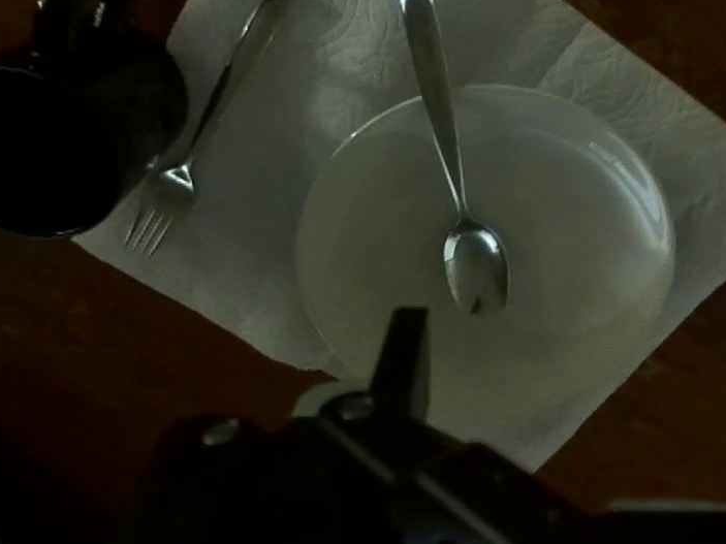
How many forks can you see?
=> Just one.
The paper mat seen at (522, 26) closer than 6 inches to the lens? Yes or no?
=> no
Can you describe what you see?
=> A dim view from above shows a plate with a spoon on it, a fork and a dark mug, with a pale paper sheet on a brown surface and my dark gripper at the bottom.
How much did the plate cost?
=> I can't tell from the photo.
